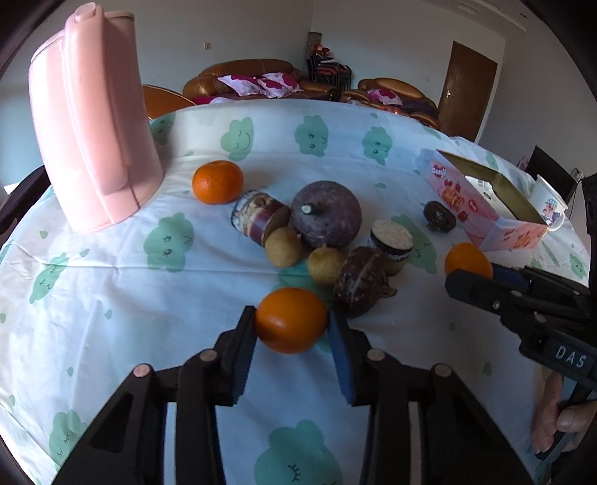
- How wide is the large purple fruit located at (326, 216) where the fingers would close on it (millimetres)? Return JSON.
- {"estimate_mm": 48}
- Does the large purple fruit located at (326, 216) or the wrinkled dark fruit located at (440, 219) sit farther from the camera? Return JSON.
- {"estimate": "wrinkled dark fruit"}
